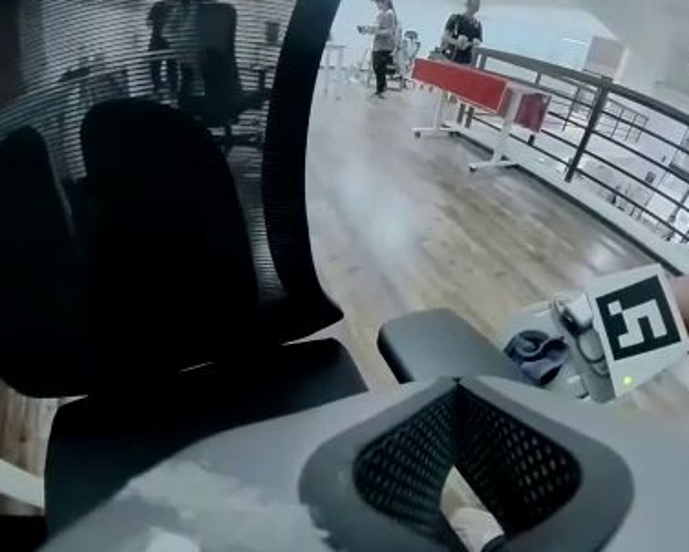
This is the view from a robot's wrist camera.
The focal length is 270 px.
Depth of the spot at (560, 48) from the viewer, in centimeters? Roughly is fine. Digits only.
242
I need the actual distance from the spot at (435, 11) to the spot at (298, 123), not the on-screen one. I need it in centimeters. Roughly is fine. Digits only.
530
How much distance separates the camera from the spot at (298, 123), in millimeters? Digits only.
249
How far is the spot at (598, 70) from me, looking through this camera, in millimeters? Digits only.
2283
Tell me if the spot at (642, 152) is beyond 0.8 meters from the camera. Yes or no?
Yes.
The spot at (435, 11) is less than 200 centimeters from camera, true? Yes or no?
No.
